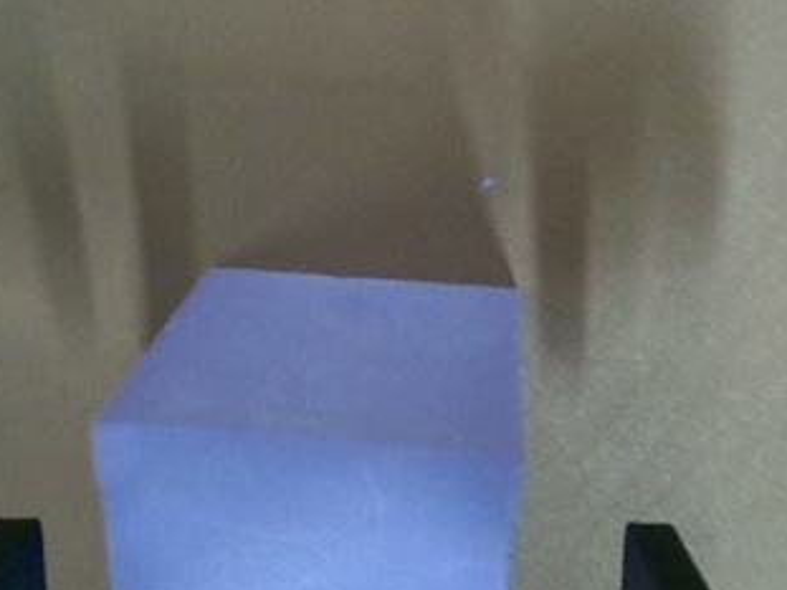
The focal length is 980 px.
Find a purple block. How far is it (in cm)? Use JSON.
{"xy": [309, 517], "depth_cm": 13.4}
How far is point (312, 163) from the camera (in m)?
0.18
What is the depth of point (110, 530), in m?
0.14
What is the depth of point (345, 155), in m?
0.18
